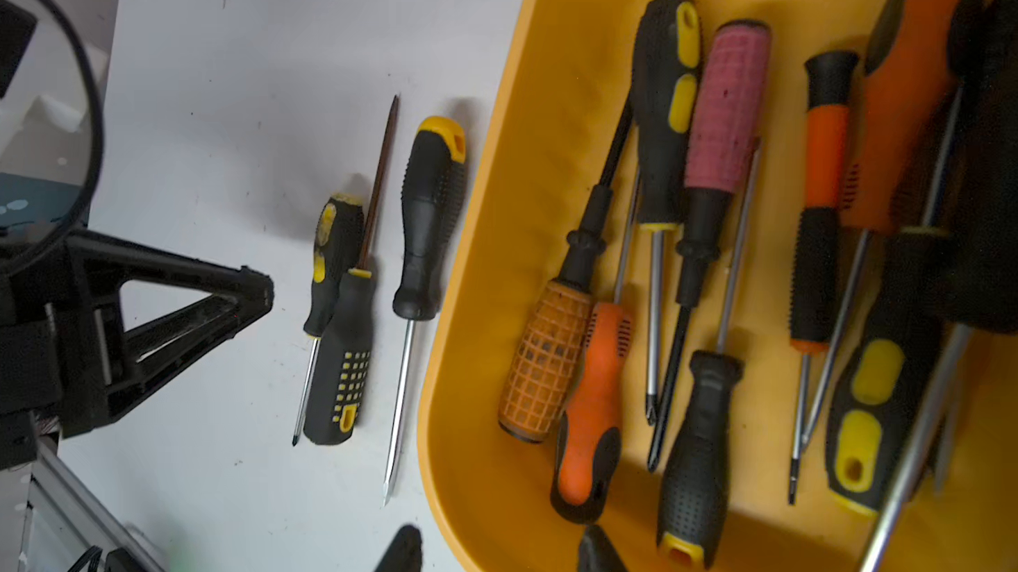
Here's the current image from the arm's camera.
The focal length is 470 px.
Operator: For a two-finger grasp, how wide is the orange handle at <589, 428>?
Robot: 2.1 cm
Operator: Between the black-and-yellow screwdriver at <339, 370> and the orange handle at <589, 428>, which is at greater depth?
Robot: the black-and-yellow screwdriver
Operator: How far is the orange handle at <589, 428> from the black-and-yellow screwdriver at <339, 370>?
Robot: 14.0 cm
